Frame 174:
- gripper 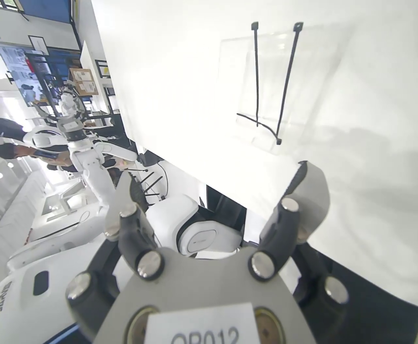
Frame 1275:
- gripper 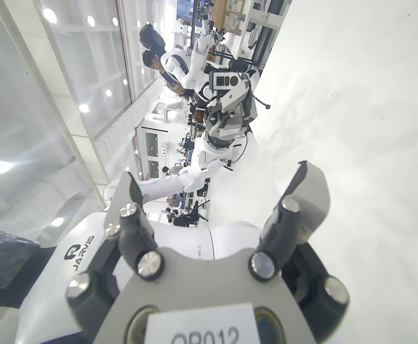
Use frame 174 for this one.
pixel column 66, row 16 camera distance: 127 inches
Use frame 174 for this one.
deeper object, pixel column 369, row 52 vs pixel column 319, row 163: Pixel column 319, row 163
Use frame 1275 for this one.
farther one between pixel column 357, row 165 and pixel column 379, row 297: Pixel column 357, row 165
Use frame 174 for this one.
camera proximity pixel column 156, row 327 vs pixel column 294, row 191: Pixel column 156, row 327
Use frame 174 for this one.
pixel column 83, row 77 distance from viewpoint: 58 inches
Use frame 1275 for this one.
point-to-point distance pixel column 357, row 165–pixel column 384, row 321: 6 inches
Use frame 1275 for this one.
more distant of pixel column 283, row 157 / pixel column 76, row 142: Pixel column 76, row 142
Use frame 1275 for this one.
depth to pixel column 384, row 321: 5 inches
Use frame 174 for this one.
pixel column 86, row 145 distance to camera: 23 inches
